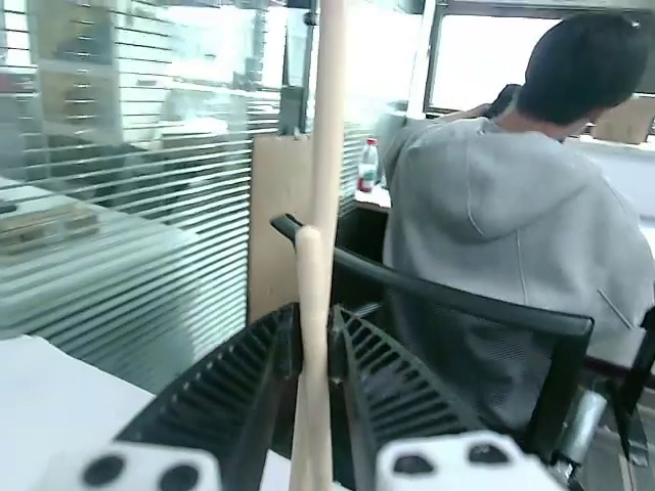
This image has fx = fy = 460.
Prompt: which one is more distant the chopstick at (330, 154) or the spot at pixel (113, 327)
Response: The spot at pixel (113, 327)

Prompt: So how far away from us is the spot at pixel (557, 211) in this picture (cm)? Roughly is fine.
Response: About 71 cm

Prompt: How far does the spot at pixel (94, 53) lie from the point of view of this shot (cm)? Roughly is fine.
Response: About 75 cm

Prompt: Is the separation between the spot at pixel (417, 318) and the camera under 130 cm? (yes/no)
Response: Yes

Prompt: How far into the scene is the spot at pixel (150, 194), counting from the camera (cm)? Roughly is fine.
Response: About 89 cm

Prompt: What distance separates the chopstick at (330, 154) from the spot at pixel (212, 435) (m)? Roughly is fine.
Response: About 0.07 m

